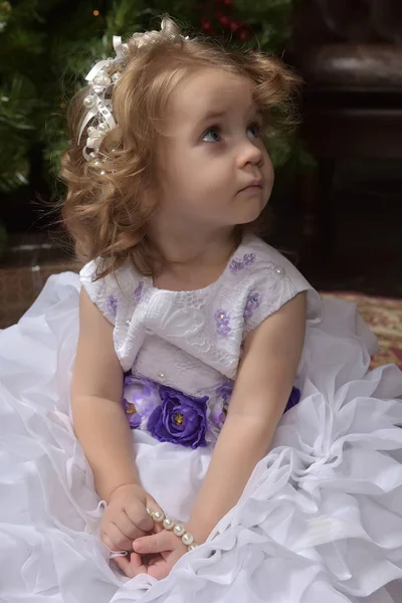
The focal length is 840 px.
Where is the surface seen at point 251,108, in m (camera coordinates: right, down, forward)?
(0.06, -0.23, 1.02)

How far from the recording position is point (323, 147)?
2572 mm

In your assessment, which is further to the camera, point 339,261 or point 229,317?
point 339,261

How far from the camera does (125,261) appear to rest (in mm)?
1088

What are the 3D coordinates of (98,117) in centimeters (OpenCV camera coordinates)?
(-13, -23, 104)

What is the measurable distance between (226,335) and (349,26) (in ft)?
6.64

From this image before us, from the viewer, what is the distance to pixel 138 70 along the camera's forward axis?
3.28ft

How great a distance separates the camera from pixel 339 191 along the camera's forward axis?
3.05m

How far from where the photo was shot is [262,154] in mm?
1014

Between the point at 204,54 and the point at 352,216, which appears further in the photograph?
the point at 352,216

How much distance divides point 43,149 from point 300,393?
1.41 metres

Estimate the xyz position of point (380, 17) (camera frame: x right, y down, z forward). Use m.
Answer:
(0.59, -0.94, 2.77)

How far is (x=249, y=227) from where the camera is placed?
3.68ft

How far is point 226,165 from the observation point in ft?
3.19

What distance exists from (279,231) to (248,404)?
1.68 metres

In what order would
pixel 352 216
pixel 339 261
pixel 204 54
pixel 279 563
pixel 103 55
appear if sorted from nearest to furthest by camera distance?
pixel 279 563
pixel 204 54
pixel 103 55
pixel 339 261
pixel 352 216

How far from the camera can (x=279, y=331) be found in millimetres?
1027

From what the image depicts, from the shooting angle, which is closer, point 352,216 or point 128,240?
point 128,240

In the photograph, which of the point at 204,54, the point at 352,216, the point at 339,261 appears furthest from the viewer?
the point at 352,216

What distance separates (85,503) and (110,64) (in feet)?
1.80

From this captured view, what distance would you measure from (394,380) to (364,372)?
0.05 metres

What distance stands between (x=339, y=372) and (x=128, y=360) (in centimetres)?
28

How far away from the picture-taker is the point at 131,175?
0.99 meters
